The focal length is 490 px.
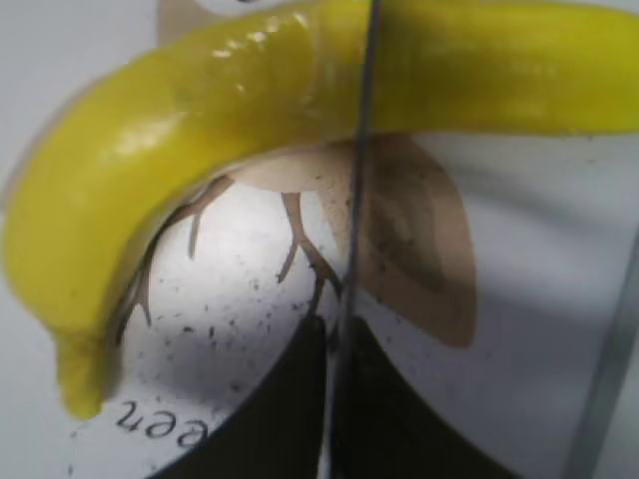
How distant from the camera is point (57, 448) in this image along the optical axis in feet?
0.480

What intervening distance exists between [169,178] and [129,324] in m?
0.054

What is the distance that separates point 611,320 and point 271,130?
4.37 inches

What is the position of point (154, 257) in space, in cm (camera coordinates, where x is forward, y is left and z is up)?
(14.2, 4.9, -1.0)

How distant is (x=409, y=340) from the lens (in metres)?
0.142

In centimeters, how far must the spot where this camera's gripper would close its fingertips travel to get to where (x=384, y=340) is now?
2.7

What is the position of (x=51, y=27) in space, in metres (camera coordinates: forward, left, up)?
(0.142, 0.078, 0.057)

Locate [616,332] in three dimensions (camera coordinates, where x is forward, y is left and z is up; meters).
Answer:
(0.143, -0.085, -0.031)

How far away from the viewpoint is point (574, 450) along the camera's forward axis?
14.5 cm

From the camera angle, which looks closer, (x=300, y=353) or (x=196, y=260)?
(x=300, y=353)

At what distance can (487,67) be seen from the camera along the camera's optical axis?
111mm

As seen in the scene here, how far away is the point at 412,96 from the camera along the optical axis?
11.4cm

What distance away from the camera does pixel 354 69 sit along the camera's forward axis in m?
0.110

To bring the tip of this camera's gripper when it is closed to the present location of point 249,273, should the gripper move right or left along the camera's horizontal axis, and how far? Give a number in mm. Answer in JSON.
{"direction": "left", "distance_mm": 24}

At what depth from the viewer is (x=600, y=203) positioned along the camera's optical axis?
14.1cm

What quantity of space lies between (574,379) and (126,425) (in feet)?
0.431

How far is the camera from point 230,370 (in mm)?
143

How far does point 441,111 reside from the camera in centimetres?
11.6

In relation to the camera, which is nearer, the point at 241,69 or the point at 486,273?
the point at 241,69

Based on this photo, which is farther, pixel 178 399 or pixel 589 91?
pixel 178 399

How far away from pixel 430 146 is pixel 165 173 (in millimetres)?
73

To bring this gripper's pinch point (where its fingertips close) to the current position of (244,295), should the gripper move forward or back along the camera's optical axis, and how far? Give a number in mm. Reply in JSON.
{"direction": "forward", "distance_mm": 22}

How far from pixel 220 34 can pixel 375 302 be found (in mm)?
82

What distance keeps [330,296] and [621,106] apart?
8.7 cm

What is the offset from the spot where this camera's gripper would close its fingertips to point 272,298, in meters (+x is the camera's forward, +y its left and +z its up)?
(0.022, 0.017, 0.011)
